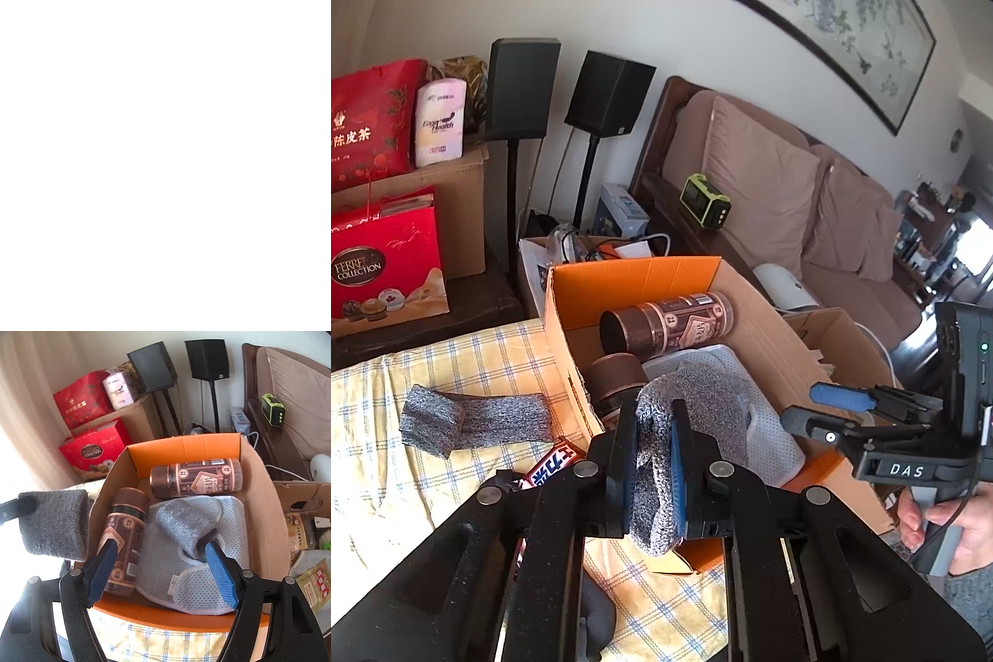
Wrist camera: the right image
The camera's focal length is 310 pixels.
The grey knitted sock at pixel [656, 459] sits 11.5 centimetres from the camera.
In this image, the depth of the point at [679, 388] is roughly 13.7 centimetres.
Judging by eye, the point at [706, 240] is 68.7 centimetres from the camera.
The range from the camera to the point at [820, 178] is 107.5 centimetres.
In this image, the depth of the point at [730, 306] is roughly 40.1 centimetres.
Looking through the camera, the point at [564, 473] is about 7.6 centimetres away.
